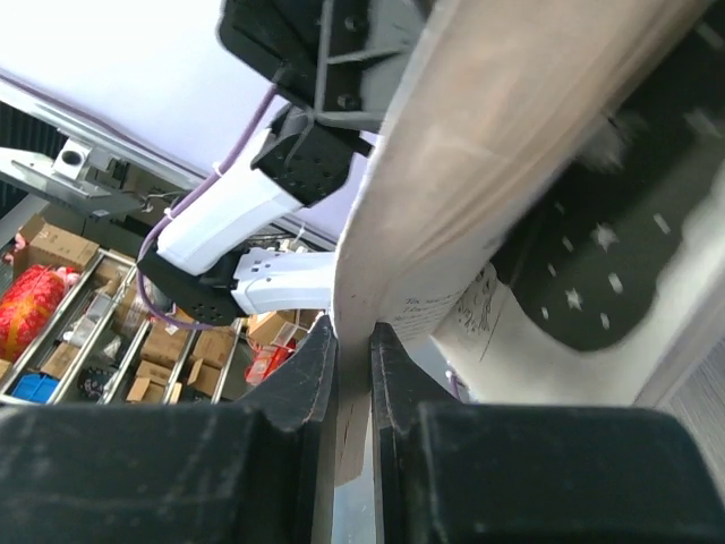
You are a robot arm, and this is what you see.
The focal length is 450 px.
(1) How far is the point at (x=90, y=426) from where the picture was taken?
A) 3 centimetres
B) 6 centimetres
C) 24 centimetres
D) 12 centimetres
Solution: A
(2) I want to know how far the point at (x=48, y=45) is from the camera.
A) 98 centimetres
B) 63 centimetres
C) 232 centimetres
D) 150 centimetres
Solution: B
(3) When you look at this photo, can you tell me which of the two, the point at (x=146, y=18) or the point at (x=298, y=158), is positioned farther away from the camera that took it?
A) the point at (x=298, y=158)
B) the point at (x=146, y=18)
Solution: B
